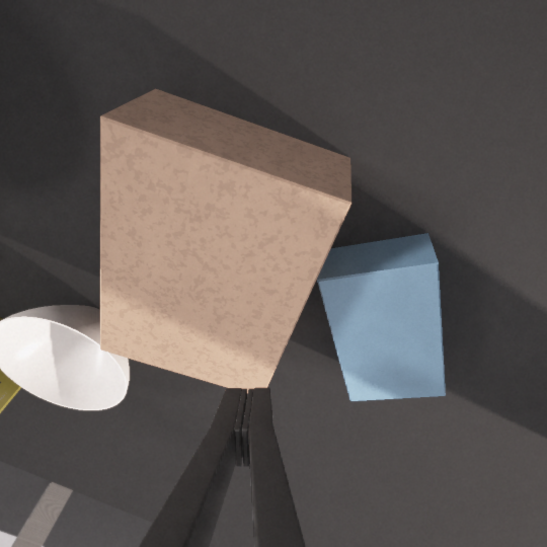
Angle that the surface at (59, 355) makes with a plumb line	38 degrees
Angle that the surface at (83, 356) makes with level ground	50 degrees
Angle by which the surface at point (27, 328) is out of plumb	34 degrees
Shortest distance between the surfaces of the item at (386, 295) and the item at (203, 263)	0.4 cm
